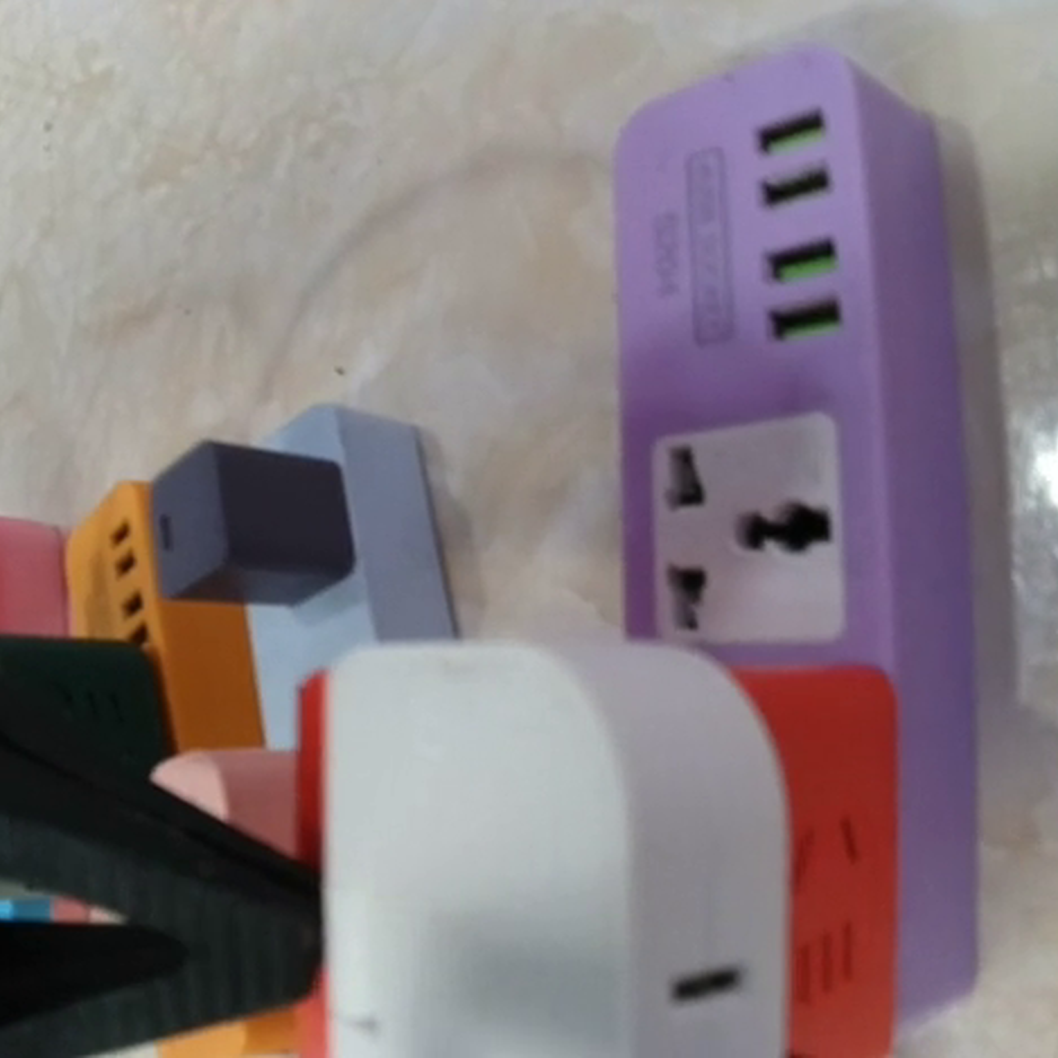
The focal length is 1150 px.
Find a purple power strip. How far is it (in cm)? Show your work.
Position in the image: (797, 522)
Opposite edges: (625, 545), (967, 529)
Size in the image = sqrt((967 - 625)**2 + (545 - 529)**2) = 342 px
True size ~ 5.6 cm
Distance from the camera = focal length * true size / size in the image = 1150 * 5.6 / 342 = 18.8 cm
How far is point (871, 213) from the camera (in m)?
0.166
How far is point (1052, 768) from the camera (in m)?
0.168
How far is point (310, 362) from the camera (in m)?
0.311
